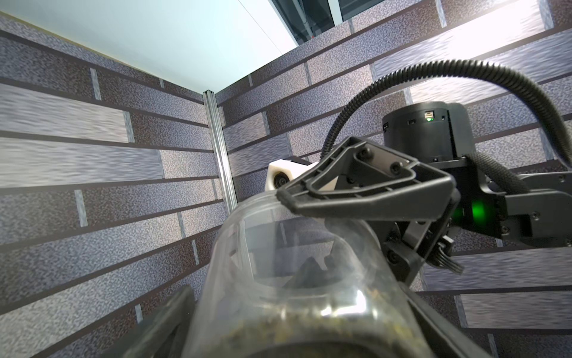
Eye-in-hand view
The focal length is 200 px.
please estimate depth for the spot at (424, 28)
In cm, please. From where the picture was taken, the spot at (424, 28) is about 51.0 centimeters away.
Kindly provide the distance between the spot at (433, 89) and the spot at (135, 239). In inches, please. The distance from the spot at (433, 89) to the spot at (135, 239) is 31.9 inches.
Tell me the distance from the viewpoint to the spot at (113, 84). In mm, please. In this image, the depth of the spot at (113, 84) is roughly 507 millimeters.
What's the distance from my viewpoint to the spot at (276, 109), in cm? The camera sees the spot at (276, 109) at a depth of 68.0 centimeters.
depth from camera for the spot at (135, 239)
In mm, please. The range from the camera to the spot at (135, 239) is 473 millimeters.
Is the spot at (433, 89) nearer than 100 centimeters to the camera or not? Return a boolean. True
